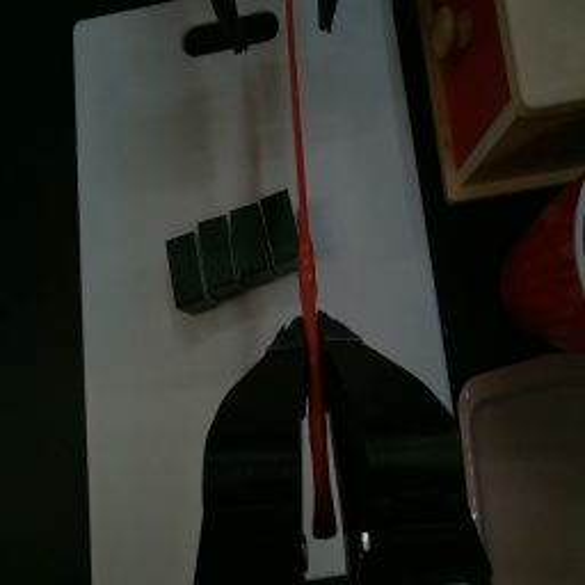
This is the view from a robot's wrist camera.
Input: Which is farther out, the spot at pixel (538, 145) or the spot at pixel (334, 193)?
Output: spot at pixel (334, 193)
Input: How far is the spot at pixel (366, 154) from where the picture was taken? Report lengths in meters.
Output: 0.287
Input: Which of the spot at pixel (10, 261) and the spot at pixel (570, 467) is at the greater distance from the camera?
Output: spot at pixel (10, 261)
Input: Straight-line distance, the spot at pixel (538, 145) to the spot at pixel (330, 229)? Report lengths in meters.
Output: 0.139
